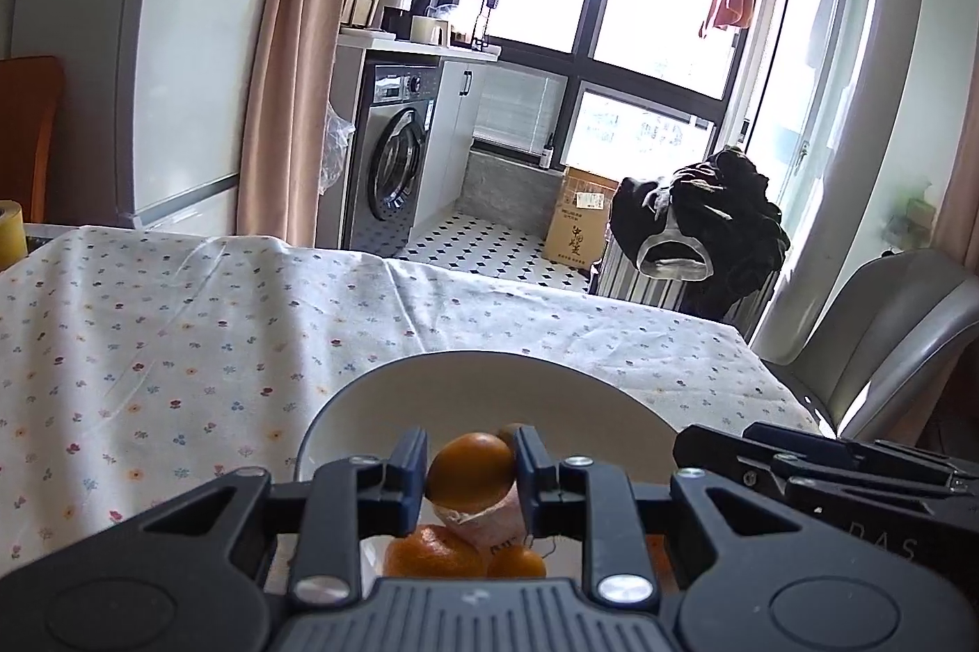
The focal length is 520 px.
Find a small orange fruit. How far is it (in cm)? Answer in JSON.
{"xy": [470, 477], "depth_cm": 12.6}
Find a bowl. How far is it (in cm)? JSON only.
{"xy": [446, 393], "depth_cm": 28.6}
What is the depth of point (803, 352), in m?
1.101
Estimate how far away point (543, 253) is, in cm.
255.3
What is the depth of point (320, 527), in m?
0.074
